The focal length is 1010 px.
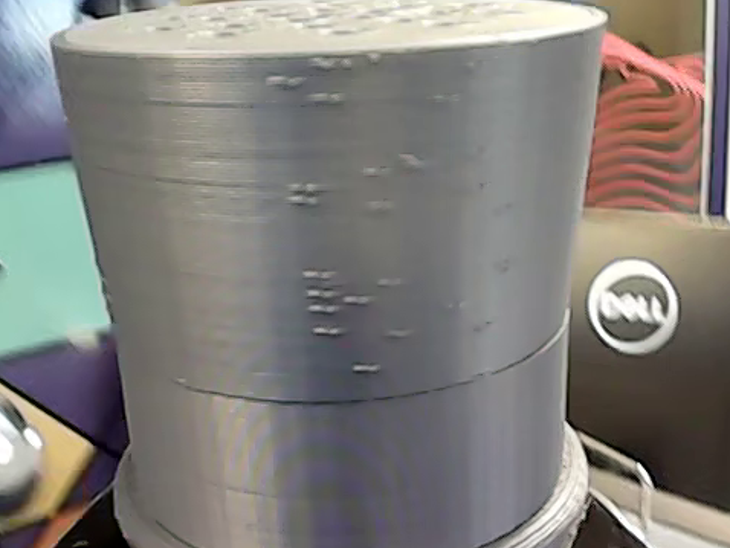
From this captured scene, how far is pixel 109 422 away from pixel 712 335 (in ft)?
1.26

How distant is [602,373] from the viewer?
2.026 ft

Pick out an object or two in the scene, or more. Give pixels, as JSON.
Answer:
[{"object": "cap", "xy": [339, 286]}]

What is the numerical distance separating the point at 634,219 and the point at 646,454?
14.6 cm

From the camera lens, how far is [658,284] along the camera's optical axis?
0.59 meters

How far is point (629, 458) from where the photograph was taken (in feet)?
2.01

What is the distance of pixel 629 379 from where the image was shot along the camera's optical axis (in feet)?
1.99

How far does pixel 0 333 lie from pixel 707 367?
0.42m

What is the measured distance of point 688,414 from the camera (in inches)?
23.08

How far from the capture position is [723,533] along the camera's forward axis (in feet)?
1.38

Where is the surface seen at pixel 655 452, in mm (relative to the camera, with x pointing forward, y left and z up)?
(602, -179, -110)

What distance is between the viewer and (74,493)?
1.009 ft

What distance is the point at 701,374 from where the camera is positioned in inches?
22.73

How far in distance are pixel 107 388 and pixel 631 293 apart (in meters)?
0.38

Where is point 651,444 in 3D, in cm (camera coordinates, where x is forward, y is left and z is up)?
(60.4, -17.6, -10.6)
